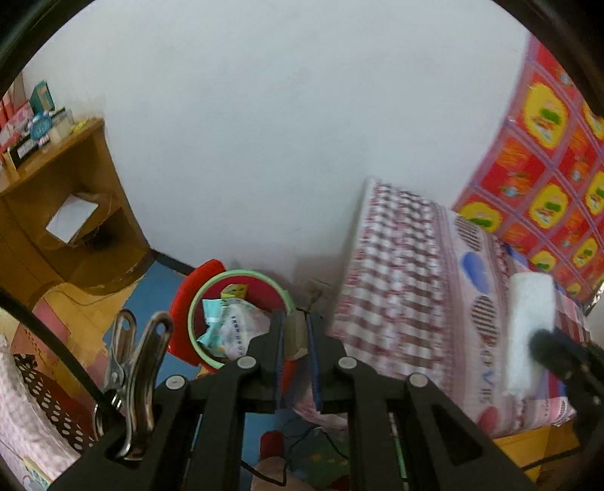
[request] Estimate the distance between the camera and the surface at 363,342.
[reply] 8.6 in.
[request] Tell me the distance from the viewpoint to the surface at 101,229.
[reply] 37.4 in.
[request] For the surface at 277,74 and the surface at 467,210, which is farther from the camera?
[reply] The surface at 467,210.
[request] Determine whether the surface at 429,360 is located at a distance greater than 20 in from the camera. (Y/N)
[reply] N.
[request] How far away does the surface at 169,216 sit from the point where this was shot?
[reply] 29.3 in.
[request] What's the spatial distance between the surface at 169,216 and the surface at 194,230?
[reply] 4.7 in.
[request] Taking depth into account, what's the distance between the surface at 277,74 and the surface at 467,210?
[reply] 17.6 in.
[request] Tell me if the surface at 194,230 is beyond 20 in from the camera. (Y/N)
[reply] Y.
